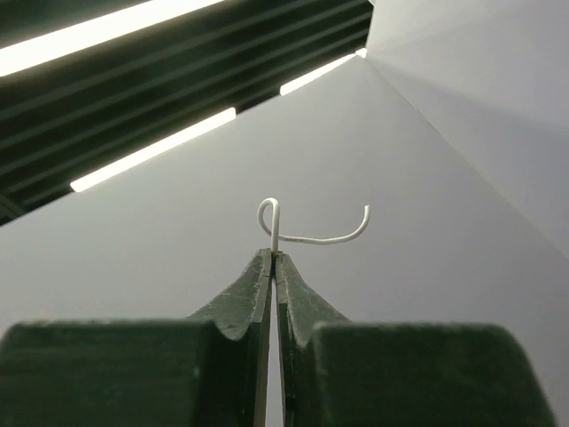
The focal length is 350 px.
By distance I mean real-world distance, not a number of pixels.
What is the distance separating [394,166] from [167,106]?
172.7cm

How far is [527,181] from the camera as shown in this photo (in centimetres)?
56.3

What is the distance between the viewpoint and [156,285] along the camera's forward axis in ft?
1.67

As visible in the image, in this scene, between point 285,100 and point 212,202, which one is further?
point 285,100

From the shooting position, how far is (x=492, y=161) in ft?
1.97

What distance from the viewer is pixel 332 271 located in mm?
538

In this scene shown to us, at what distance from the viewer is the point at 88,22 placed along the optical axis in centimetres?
138.5

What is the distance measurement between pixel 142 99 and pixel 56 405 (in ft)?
6.73

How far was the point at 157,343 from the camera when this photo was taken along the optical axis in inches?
1.27

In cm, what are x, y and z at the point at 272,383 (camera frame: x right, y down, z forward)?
(-0.2, 5.5, 11.4)

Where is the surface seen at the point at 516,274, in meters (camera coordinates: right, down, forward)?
(0.392, 0.094, 0.566)

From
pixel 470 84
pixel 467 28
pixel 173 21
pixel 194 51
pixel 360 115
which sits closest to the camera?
pixel 467 28

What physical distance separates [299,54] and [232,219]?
2.12 metres

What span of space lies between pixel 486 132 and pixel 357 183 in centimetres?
22.7

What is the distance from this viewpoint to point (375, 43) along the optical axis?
0.67 metres

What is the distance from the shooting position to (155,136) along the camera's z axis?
2.11 meters

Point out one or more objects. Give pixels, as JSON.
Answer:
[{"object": "white cable", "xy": [313, 240]}]
